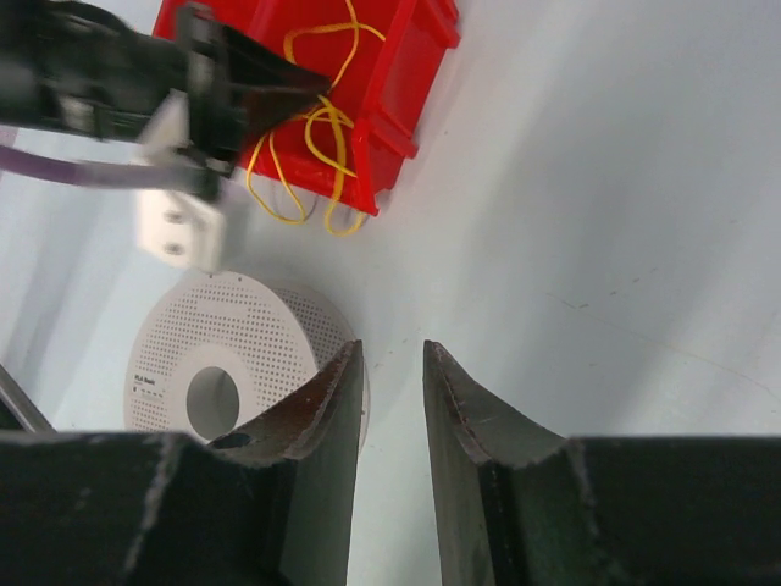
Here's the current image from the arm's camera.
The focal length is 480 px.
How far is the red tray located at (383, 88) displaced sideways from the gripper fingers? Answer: 6mm left
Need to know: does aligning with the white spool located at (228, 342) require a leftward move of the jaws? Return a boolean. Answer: true
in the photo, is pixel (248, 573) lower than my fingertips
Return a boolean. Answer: true
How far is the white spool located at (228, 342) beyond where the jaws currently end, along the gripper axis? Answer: 114mm
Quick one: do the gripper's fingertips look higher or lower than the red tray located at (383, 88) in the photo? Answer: lower
